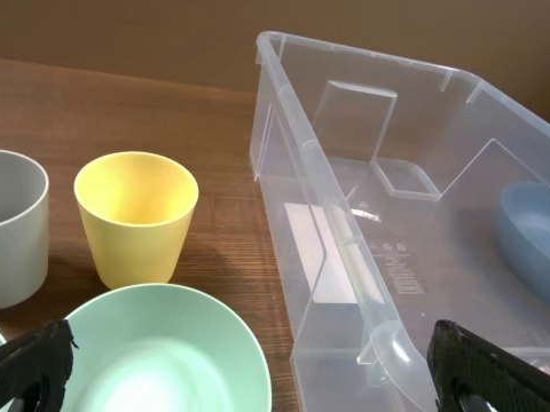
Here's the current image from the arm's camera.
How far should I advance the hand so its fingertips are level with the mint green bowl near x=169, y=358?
About 10.2cm
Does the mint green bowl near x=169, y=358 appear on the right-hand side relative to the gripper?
No
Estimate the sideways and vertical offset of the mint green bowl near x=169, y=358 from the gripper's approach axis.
Left by 5.4cm; down by 12.3cm
